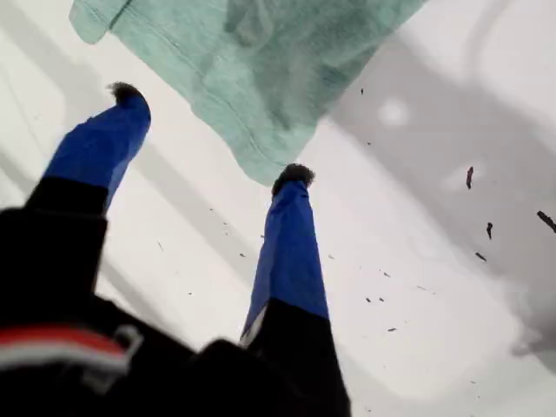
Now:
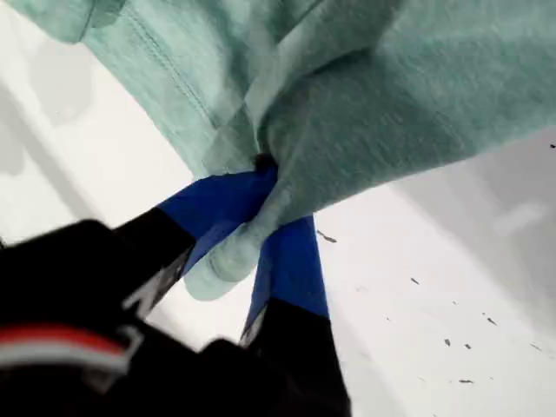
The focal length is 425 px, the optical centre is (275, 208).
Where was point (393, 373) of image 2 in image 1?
[340, 325]
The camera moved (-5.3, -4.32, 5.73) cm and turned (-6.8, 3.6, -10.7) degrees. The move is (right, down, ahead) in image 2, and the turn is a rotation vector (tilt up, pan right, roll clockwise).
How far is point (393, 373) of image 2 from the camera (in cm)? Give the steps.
In image 1: (340, 325)
Lens distortion: small
Corrected for the turn = (340, 325) rotated by (6.8, -3.6, 10.7) degrees = (294, 279)
Parallax in x = 294 − 393 = -99 px
Pixels from centre = 294 − 275 = 19 px
Depth = (focal length × move right − pixels from centre × move ahead) / parallax = (425 × (-5.3) − 19 × 5.73) / (-99) = (-2252.5 − 108.87) / (-99) = -2361.37 / (-99) = 23.9 cm
